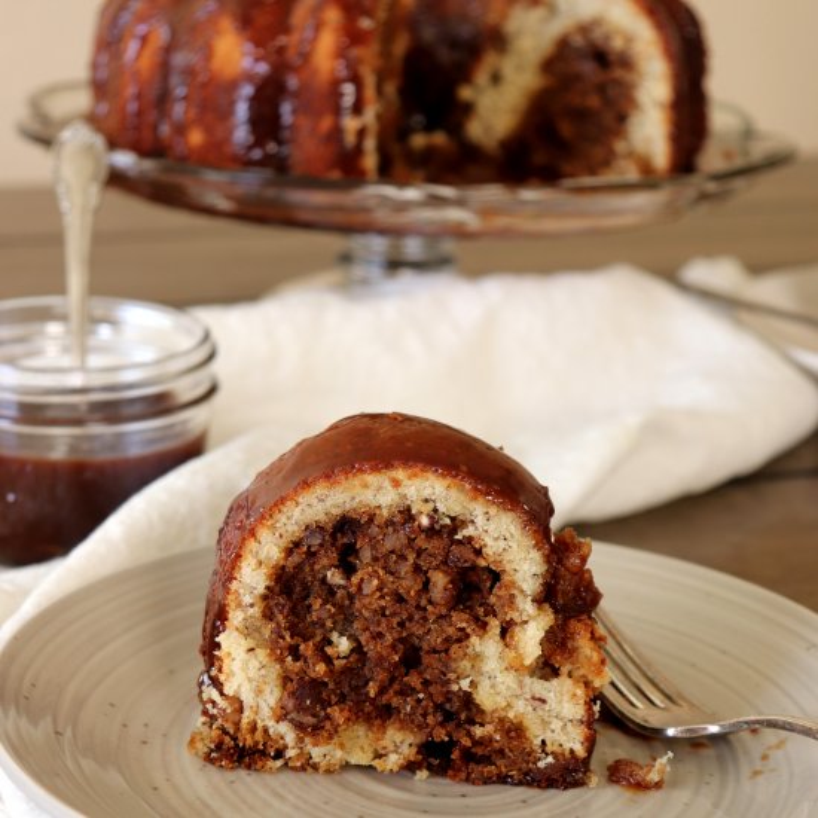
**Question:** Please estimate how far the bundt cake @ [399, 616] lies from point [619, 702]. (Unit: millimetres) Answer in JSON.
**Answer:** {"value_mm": 59}

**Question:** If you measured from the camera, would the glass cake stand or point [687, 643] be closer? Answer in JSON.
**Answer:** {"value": "point [687, 643]"}

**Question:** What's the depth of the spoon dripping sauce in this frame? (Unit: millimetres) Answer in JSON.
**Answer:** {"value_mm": 758}

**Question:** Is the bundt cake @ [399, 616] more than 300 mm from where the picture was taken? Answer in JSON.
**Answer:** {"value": true}

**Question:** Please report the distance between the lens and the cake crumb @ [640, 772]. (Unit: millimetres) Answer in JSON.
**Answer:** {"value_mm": 569}

